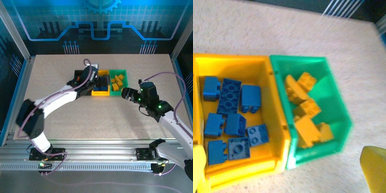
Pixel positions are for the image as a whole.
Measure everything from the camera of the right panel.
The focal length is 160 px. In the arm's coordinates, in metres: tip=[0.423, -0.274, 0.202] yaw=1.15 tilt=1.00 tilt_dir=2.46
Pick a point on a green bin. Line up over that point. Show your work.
Green bin: at (340, 120)
Going straight down, the gripper lands at: (242, 166)
Error right in the picture ≈ 0.160 m
Error up in the picture ≈ 0.078 m
Picture right, in the arm's axes = (cos(yaw), sin(yaw)) = (cos(1.15), sin(1.15)) = (0.408, 0.913)
Picture up, in the arm's axes = (-sin(yaw), cos(yaw)) = (-0.913, 0.408)
Move = error right × picture right + error up × picture up = 0.160 × (0.408, 0.913) + 0.078 × (-0.913, 0.408) = (-0.006, 0.178) m
Goal = tip + move = (0.423, -0.274) + (-0.006, 0.178) = (0.417, -0.096) m
Length of the move = √((-0.006)² + 0.178²) = 0.178 m
Lined up before moving (within 0.02 m)? 0.178 ≥ 0.02, so no
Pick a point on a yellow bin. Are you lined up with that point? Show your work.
Yellow bin: at (248, 66)
Going straight down, the gripper lands at: (242, 166)
Error right in the picture ≈ -0.012 m, after correcting for the viewing angle (in raw pixels, the point is right of the landing spot)
Error up in the picture ≈ 0.148 m
Picture right, in the arm's axes = (cos(yaw), sin(yaw)) = (cos(1.15), sin(1.15)) = (0.408, 0.913)
Picture up, in the arm's axes = (-sin(yaw), cos(yaw)) = (-0.913, 0.408)
Move = error right × picture right + error up × picture up = -0.012 × (0.408, 0.913) + 0.148 × (-0.913, 0.408) = (-0.140, 0.049) m
Goal = tip + move = (0.423, -0.274) + (-0.140, 0.049) = (0.283, -0.225) m
Length of the move = √((-0.140)² + 0.049²) = 0.148 m
Lined up (within 0.02 m)? 0.148 ≥ 0.02, so no
